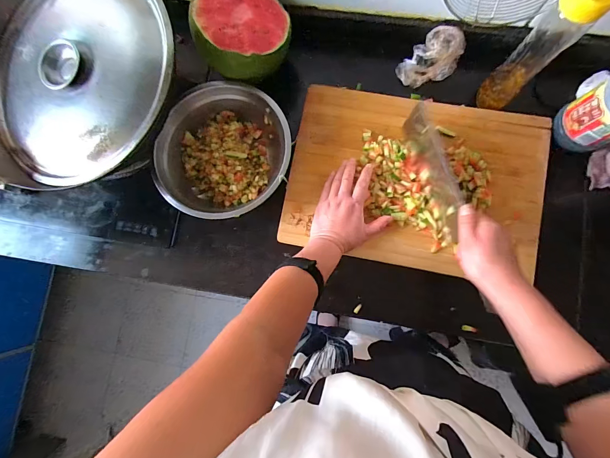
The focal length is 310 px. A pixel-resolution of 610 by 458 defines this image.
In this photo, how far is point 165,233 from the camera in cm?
56.4

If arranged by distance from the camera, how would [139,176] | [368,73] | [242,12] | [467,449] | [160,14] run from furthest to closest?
[368,73] > [139,176] > [242,12] > [160,14] > [467,449]

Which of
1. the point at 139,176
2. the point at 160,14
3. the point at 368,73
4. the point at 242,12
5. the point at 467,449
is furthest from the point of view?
the point at 368,73

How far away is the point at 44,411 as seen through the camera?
1129 millimetres

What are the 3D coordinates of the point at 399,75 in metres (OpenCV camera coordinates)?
(0.173, -0.280, 0.564)

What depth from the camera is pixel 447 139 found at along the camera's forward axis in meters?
0.540

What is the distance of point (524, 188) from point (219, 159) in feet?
1.714

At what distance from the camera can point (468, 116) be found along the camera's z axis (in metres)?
0.555

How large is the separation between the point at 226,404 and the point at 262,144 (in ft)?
1.466

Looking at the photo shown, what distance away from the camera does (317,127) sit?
1.822 ft

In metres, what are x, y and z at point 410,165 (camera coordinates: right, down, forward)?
(0.176, -0.106, 0.514)

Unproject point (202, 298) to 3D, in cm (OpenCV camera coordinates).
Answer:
(-44.5, 30.3, 134.0)

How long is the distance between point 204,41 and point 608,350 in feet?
2.936

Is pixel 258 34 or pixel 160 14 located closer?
pixel 160 14

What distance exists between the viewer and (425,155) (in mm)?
508

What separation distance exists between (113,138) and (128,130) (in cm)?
2.2

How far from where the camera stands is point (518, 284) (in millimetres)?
350

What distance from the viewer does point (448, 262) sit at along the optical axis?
502 millimetres

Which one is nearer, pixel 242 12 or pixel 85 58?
pixel 85 58

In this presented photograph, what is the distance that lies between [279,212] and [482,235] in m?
0.315

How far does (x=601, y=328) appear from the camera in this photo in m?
0.598

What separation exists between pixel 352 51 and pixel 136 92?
1.268 ft

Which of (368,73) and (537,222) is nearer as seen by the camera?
(537,222)
